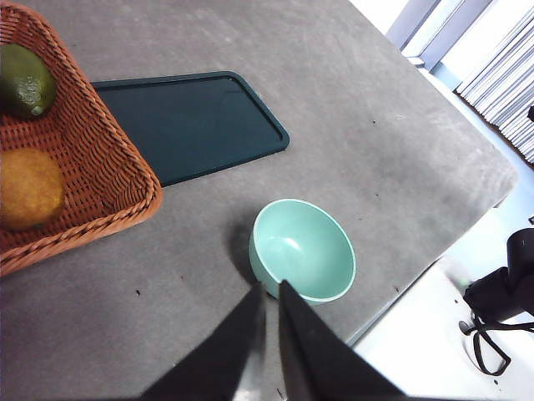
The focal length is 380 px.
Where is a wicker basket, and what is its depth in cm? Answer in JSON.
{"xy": [113, 190], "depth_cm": 36.4}
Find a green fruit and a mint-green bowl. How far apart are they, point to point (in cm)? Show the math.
Green fruit: at (27, 83), depth ≈ 35.6 cm
Mint-green bowl: at (299, 246), depth ≈ 44.9 cm
Offset across the image ≈ 30.8 cm
Depth offset = 44.9 - 35.6 = 9.3 cm
Distance = √(offset across the image² + depth offset²) = √(30.8² + 9.3²) = 32.2 cm
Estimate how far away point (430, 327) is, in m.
0.48
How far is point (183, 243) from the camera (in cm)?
39.8
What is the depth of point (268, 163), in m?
0.53
